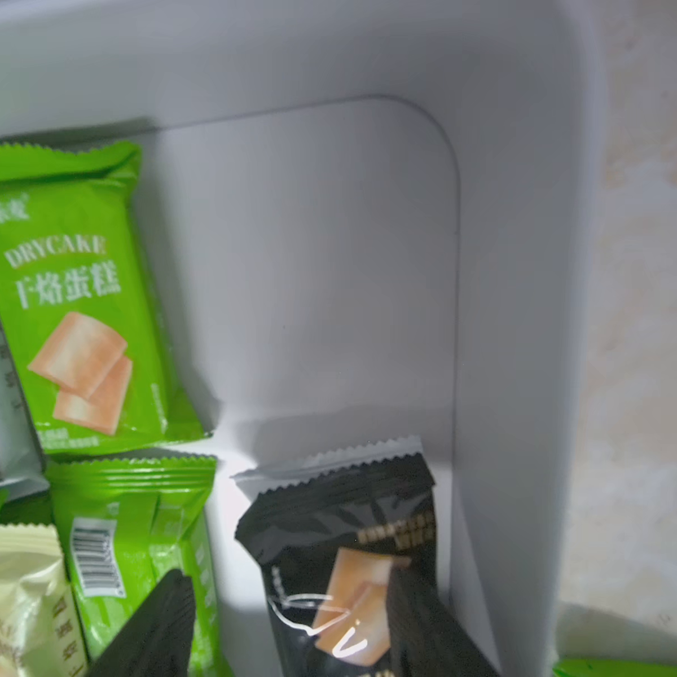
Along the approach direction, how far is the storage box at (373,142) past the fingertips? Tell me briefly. It's 0.045 meters.
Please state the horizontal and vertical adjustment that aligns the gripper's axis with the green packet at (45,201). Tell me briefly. Move the gripper 0.057 meters left and 0.078 meters up.
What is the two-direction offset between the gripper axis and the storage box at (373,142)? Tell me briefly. It's 0.019 meters right and 0.089 meters up.
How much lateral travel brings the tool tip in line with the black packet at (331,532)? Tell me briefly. Something like 0.009 meters right.
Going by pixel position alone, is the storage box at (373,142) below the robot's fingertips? No.
